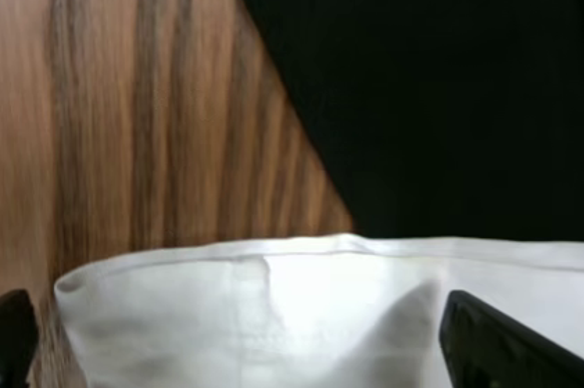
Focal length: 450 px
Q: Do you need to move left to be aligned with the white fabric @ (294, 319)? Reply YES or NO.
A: NO
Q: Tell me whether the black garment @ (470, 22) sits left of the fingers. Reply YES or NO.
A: NO
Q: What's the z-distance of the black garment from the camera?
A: about 95 millimeters
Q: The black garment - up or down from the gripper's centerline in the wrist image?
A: up
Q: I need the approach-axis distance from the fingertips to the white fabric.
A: about 12 millimeters
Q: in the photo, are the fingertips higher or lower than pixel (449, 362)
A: higher
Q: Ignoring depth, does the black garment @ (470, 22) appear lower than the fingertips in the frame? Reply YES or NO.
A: NO
